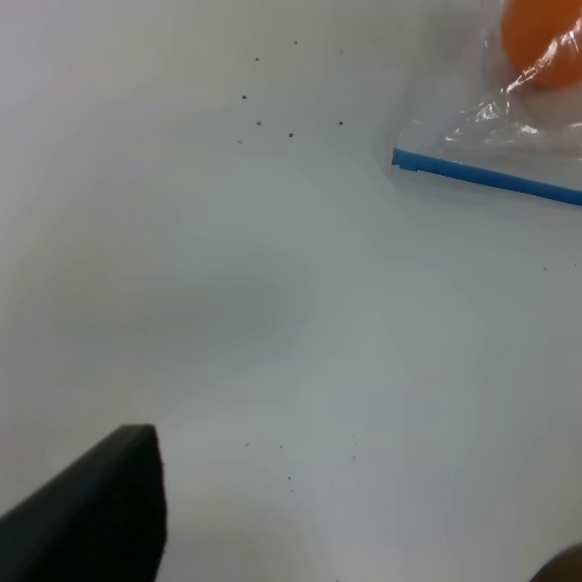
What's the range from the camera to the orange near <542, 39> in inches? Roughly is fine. 10 inches, roughly.
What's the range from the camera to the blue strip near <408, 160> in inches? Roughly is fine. 11 inches, roughly.
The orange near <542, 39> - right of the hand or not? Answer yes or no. Yes
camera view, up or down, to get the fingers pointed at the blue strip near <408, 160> I'd say up.
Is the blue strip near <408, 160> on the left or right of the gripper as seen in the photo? Pretty sure it's right.
